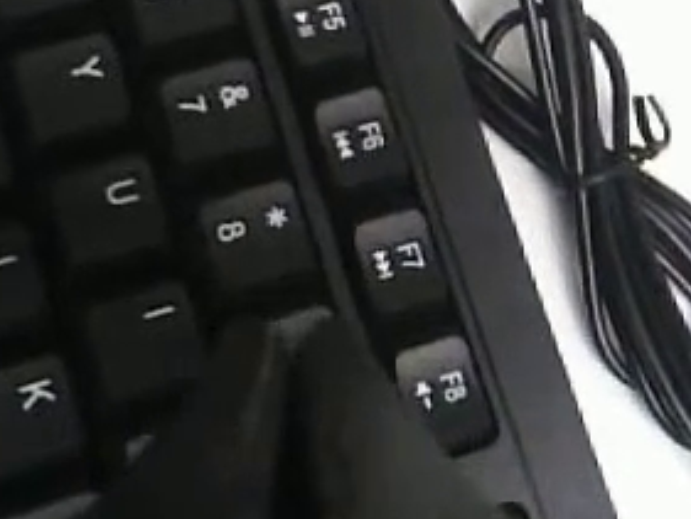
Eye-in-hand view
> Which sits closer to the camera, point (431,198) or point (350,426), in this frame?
Point (350,426)
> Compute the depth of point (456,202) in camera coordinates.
179mm
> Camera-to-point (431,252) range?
175mm
